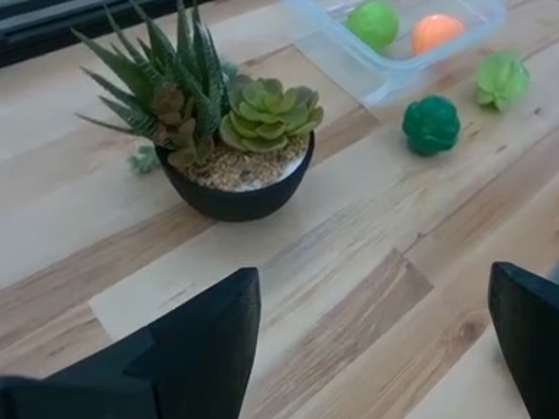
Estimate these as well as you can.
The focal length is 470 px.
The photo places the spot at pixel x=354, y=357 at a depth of 28.9cm.
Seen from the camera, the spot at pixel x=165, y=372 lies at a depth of 6.4cm.
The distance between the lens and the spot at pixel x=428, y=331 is 30.2cm.
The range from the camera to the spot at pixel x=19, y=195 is 33.8cm.
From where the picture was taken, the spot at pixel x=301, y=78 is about 43.0cm away.
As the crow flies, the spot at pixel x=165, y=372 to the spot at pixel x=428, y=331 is 27.0cm.
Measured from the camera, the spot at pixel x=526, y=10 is 54.0cm away.
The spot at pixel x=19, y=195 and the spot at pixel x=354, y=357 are 25.1cm apart.
